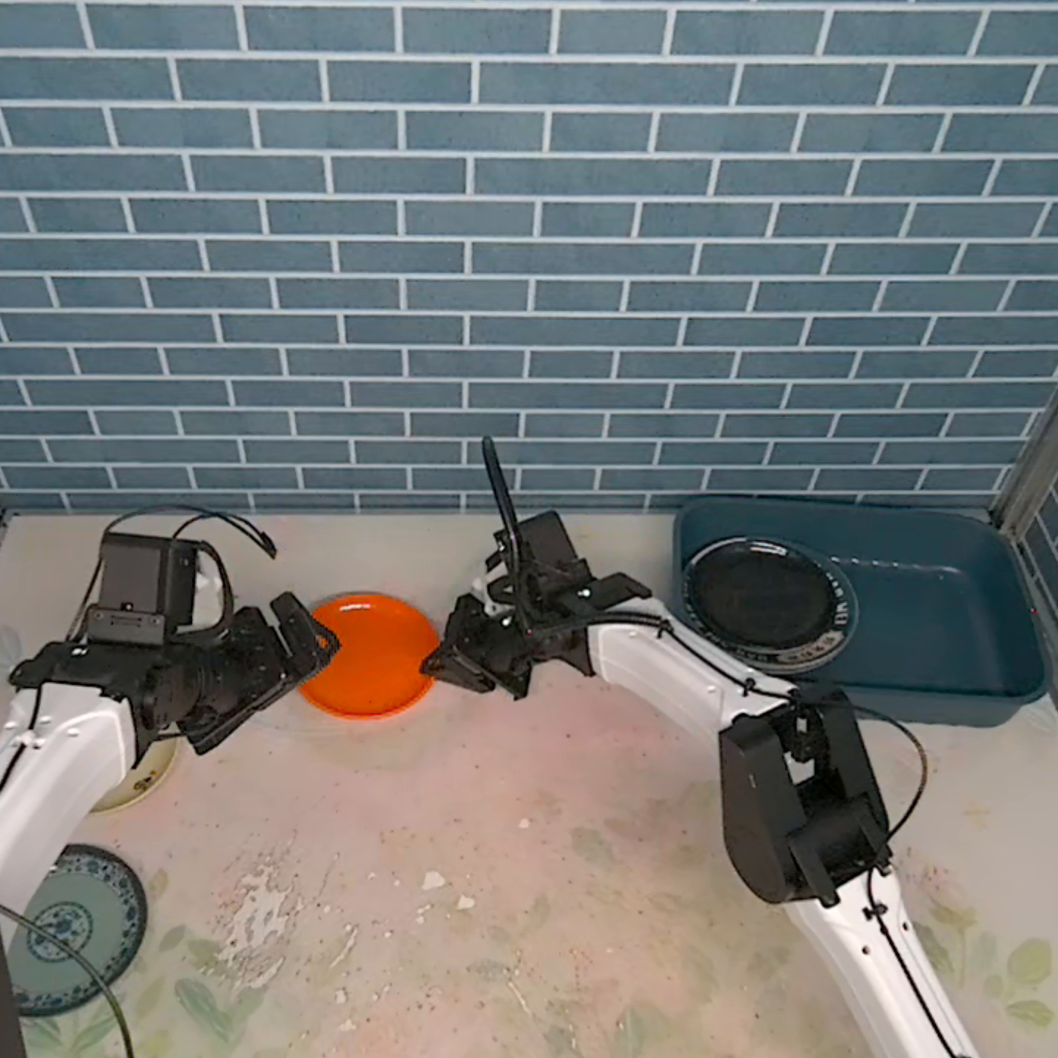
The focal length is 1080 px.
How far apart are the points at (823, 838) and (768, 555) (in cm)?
51.6
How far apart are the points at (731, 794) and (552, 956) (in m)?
0.282
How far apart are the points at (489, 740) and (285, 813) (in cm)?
20.7
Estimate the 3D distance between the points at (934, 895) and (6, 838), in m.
0.781
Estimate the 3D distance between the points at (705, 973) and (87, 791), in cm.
55.5
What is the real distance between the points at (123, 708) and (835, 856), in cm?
46.0
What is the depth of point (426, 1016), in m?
0.882
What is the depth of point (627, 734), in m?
1.057
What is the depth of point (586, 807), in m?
1.007
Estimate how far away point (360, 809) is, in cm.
100.4
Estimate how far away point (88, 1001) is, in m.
0.880
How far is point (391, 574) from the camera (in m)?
1.170
